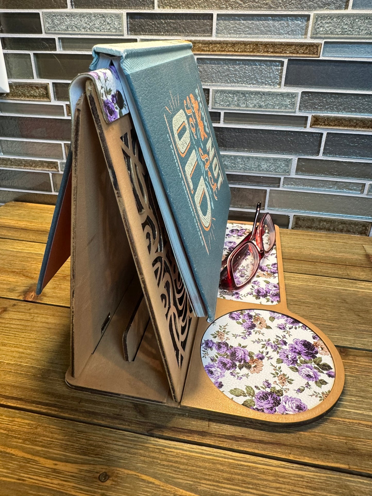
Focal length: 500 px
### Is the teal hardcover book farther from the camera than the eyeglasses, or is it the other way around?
eyeglasses

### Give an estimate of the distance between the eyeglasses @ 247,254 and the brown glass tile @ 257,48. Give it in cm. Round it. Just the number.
20

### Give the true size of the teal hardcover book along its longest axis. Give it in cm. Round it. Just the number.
18

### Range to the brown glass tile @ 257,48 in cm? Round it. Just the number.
49

